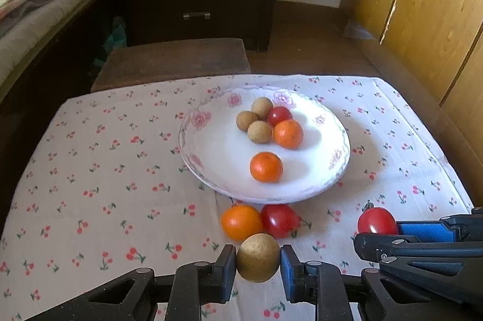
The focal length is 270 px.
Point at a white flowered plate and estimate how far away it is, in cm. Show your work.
Pixel: (208, 149)
Opposite edges: (183, 121), (346, 169)
Size in the image = √((346 − 183)² + (169 − 121)²) = 170 px
Real size ≈ 17.9 cm
Distance = focal length × real size / size in the image = 270 × 17.9 / 170 = 28.4 cm
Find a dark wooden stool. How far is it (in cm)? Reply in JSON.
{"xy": [176, 59], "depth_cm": 41.8}
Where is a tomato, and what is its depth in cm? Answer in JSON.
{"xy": [280, 220], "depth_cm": 22.9}
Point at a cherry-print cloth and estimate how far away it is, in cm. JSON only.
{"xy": [100, 199], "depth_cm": 24.5}
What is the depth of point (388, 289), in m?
0.08
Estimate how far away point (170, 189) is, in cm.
26.3
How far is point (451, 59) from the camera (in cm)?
59.4
